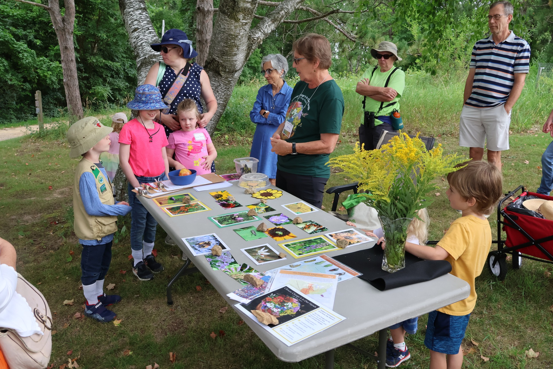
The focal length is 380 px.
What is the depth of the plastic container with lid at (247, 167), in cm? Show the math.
Edge pixels: (233, 160), (258, 160)
True span ≈ 21.6 cm
Apparent span = 258 − 233 = 25 px
Depth = focal length × true span ÷ apparent span = 380 × 21.6 ÷ 25 = 328.3 cm
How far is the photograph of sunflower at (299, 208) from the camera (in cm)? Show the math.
Edge pixels: (281, 205), (317, 209)
True span ≈ 24.2 cm
Apparent span = √((317 − 281)² + (209 − 205)²) = 36 px
Depth = focal length × true span ÷ apparent span = 380 × 24.2 ÷ 36 = 255.4 cm
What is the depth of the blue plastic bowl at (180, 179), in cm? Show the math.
Edge pixels: (168, 176), (196, 175)
True span ≈ 22.1 cm
Apparent span = √((196 − 168)² + (176 − 175)²) = 28 px
Depth = focal length × true span ÷ apparent span = 380 × 22.1 ÷ 28 = 299.9 cm
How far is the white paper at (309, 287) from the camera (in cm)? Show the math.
Edge pixels: (274, 274), (335, 293)
True span ≈ 27.5 cm
Apparent span = √((335 − 274)² + (293 − 274)²) = 64 px
Depth = focal length × true span ÷ apparent span = 380 × 27.5 ÷ 64 = 163.3 cm
